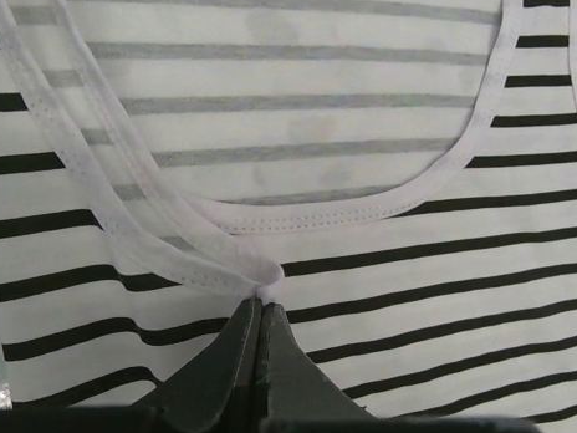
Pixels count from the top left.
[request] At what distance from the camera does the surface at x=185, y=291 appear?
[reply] About 171 millimeters.
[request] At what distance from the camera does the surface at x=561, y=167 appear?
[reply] About 236 millimeters.
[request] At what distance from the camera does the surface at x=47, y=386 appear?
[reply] About 156 millimeters.
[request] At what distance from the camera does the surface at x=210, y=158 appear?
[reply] About 174 millimeters.
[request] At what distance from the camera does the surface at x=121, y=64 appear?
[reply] About 161 millimeters.
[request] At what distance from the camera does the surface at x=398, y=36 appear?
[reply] About 200 millimeters.
